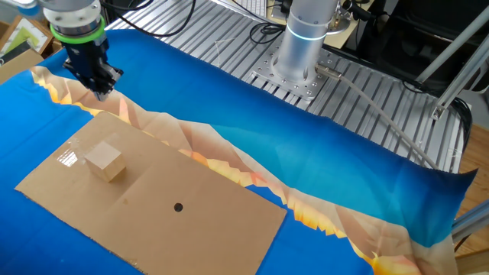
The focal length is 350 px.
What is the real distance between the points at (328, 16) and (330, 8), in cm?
2.8
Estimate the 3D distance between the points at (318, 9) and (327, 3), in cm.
2.6
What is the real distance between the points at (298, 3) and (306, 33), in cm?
8.7
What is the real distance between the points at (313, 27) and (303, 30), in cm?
3.0
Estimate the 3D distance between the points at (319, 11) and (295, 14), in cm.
7.5
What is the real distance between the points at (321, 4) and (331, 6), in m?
0.038
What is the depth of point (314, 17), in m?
0.961
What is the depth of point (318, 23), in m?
0.978
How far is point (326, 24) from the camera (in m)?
0.994
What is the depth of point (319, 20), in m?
0.970
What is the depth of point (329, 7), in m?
0.944
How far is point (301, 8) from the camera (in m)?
0.960
